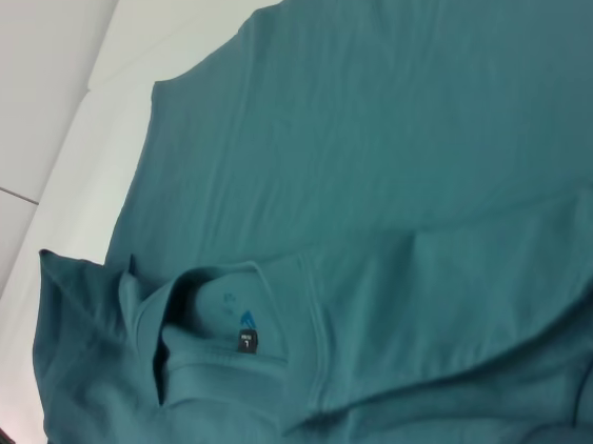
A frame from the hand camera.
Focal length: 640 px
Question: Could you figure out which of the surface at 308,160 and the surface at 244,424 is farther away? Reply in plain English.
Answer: Between the surface at 308,160 and the surface at 244,424, the more distant from the lens is the surface at 308,160.

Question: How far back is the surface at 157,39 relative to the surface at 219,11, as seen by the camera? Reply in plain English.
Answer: The surface at 157,39 sits deeper in the scene than the surface at 219,11, by 133 millimeters.

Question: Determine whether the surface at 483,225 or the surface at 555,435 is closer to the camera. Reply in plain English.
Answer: Comparing how far the surface at 483,225 and the surface at 555,435 are from the camera, the nearer is the surface at 555,435.

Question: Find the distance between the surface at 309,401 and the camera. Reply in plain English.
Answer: The distance from the camera to the surface at 309,401 comes out to 311 millimeters.

